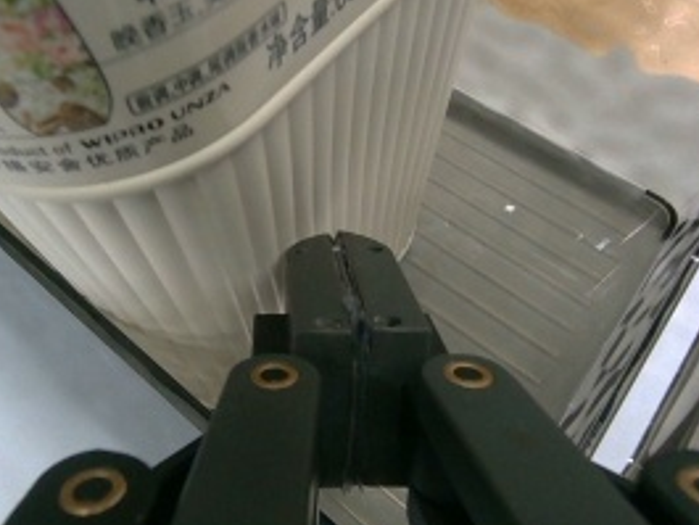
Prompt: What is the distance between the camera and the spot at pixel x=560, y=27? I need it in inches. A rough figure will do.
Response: 7 inches.

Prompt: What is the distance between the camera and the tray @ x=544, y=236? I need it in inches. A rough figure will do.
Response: 8 inches.

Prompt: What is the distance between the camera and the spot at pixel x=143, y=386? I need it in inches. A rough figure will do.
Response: 7 inches.

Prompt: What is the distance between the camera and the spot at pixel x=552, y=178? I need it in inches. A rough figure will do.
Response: 8 inches.

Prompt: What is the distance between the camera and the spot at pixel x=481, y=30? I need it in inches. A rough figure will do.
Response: 8 inches.

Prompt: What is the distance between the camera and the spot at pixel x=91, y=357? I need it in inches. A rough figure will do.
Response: 7 inches.

